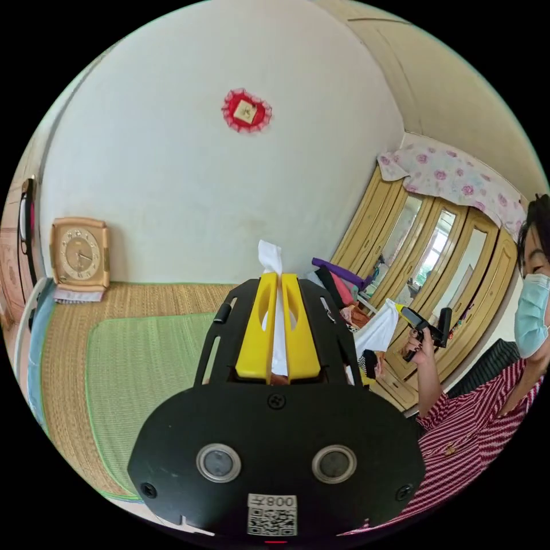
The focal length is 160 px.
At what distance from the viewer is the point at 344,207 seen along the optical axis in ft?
5.18

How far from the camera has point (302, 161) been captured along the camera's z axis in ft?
3.31

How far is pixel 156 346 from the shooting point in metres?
0.55

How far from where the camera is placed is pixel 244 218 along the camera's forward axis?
1.05 metres

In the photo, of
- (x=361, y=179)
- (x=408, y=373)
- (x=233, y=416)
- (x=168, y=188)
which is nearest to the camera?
(x=233, y=416)

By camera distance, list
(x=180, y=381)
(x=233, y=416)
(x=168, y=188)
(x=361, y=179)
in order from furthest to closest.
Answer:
(x=361, y=179), (x=168, y=188), (x=180, y=381), (x=233, y=416)

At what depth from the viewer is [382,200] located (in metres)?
1.40

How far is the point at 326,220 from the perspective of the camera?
5.057ft

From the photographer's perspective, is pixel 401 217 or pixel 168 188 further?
pixel 401 217

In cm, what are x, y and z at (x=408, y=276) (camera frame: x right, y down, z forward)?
(128.3, -3.8, 126.4)

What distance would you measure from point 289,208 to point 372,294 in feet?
4.03

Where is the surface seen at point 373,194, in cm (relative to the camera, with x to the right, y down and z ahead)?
(108.7, -96.7, 146.7)

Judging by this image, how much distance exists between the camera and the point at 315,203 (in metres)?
1.33

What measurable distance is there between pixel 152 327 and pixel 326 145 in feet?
5.64

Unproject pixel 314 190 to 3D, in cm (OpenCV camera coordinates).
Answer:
(31.7, -77.3, 123.6)

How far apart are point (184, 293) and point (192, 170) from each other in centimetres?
71.8

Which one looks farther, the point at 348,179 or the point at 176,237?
the point at 348,179

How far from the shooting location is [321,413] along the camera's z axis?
0.139ft

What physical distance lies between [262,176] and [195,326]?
998 millimetres

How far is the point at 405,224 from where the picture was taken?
1.26m

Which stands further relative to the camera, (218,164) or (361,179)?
(361,179)

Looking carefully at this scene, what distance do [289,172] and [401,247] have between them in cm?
128.2

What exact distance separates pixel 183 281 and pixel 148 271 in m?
0.27
